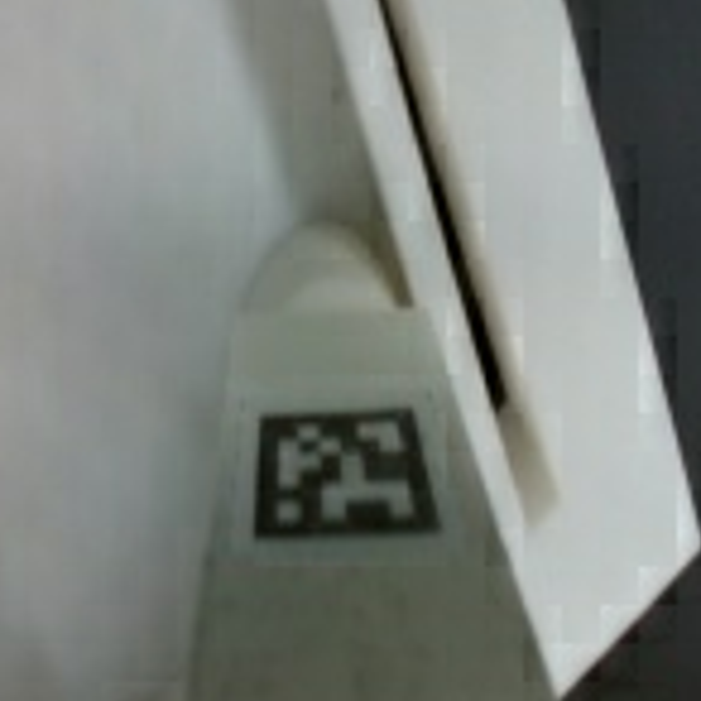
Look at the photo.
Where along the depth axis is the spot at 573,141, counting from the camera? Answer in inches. 4.8 in
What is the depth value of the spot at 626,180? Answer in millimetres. 155 mm
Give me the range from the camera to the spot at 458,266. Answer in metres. 0.130 m
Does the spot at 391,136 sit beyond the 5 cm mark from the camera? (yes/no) yes
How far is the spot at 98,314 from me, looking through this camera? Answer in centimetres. 14.5 cm
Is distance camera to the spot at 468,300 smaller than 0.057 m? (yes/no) no
